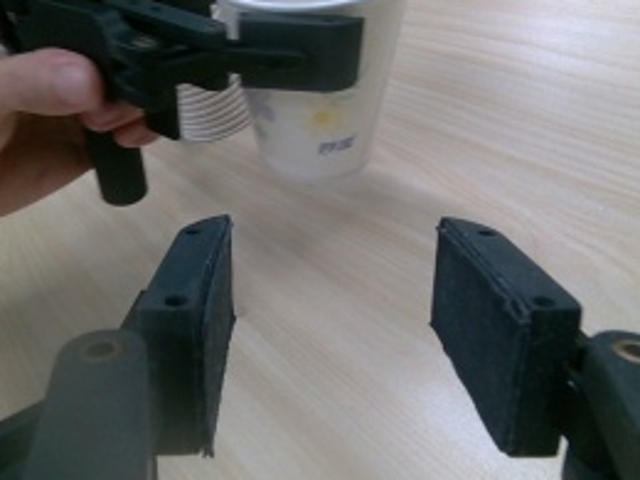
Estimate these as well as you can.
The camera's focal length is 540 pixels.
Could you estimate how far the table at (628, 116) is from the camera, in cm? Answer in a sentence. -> Seen from the camera, the table at (628, 116) lies at a depth of 25.0 cm.
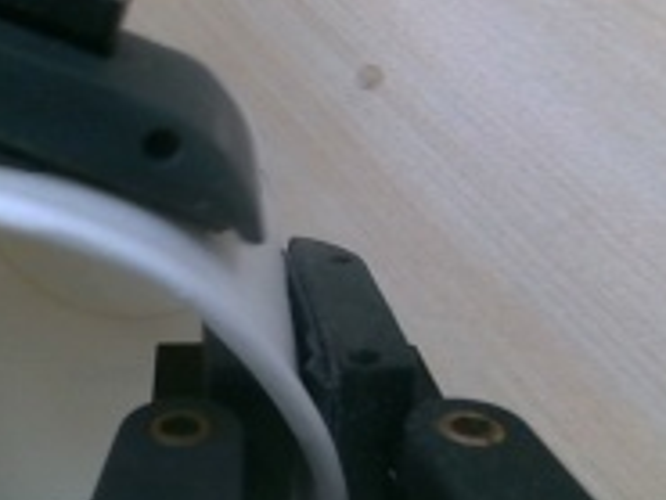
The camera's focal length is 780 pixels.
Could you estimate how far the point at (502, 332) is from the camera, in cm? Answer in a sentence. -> Seen from the camera, the point at (502, 332) lies at a depth of 15.5 cm.
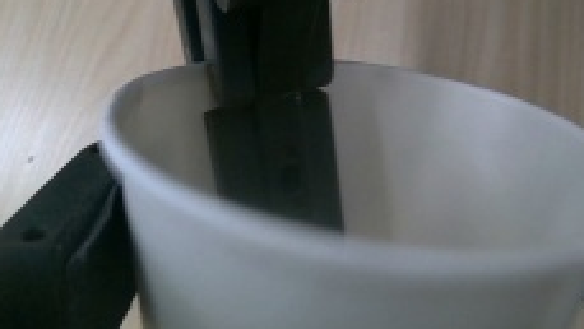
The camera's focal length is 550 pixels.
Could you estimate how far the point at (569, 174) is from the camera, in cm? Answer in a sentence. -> Seen from the camera, the point at (569, 174) lies at a depth of 8.0 cm.
